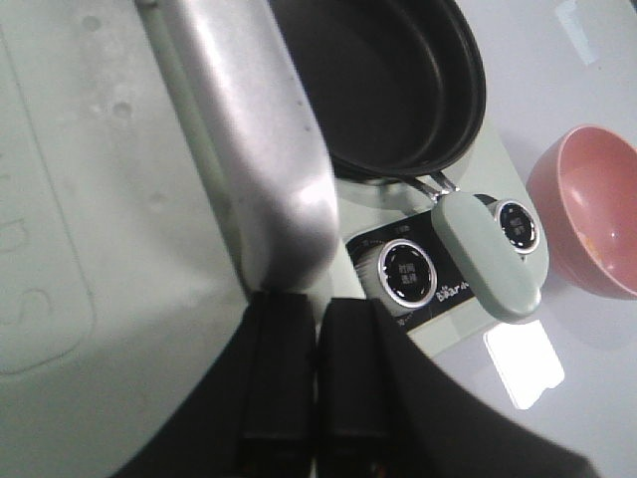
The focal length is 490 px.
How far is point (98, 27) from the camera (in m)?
0.126
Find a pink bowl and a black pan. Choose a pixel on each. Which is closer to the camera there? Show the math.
Pink bowl: at (582, 181), depth: about 39.6 cm
Black pan: at (390, 69), depth: about 28.5 cm
Comparison: 28.5 < 39.6
Answer: black pan
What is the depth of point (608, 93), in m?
0.518
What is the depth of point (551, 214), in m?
0.324
